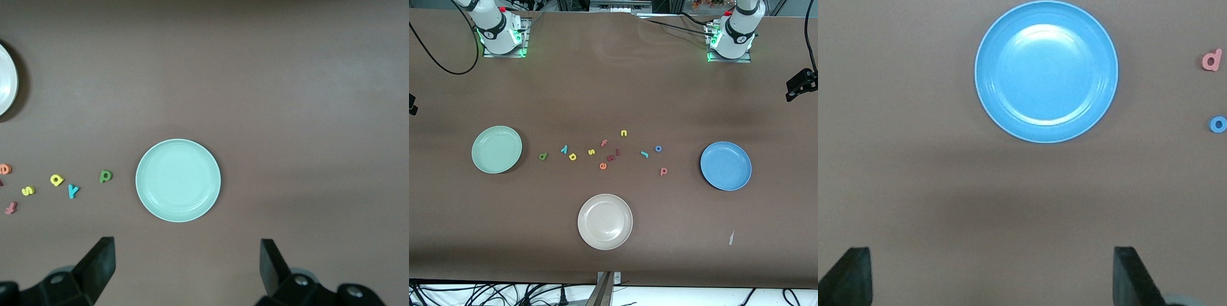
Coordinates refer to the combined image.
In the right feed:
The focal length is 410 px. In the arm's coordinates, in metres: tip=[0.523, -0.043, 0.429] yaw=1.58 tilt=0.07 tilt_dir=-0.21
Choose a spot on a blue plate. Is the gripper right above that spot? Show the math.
Blue plate: at (1047, 72)
Where the gripper would land: (1016, 99)
Error right in the picture: about 0.044 m
Error up in the picture: about 0.038 m
Picture right, in the arm's axes = (cos(yaw), sin(yaw)) = (cos(1.58), sin(1.58)) = (-0.009, 1.000)
Picture up, in the arm's axes = (-sin(yaw), cos(yaw)) = (-1.000, -0.009)
Move = error right * picture right + error up * picture up = 0.044 * (-0.009, 1.000) + 0.038 * (-1.000, -0.009) = (-0.038, 0.044) m
Goal = tip + move = (0.523, -0.043) + (-0.038, 0.044) = (0.485, 0.001) m
Length of the move = sqrt((-0.038)^2 + 0.044^2) = 0.058 m
Lined up (within 0.02 m)? 0.058 >= 0.02, so no
